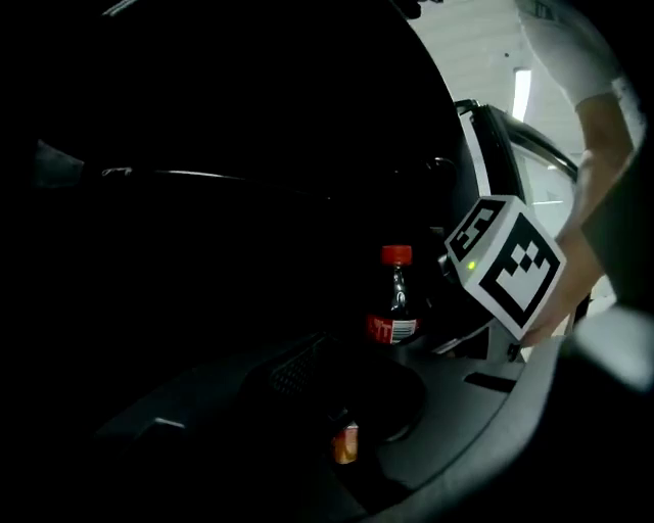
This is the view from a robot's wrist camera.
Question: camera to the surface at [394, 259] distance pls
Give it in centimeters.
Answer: Maybe 13 centimeters.

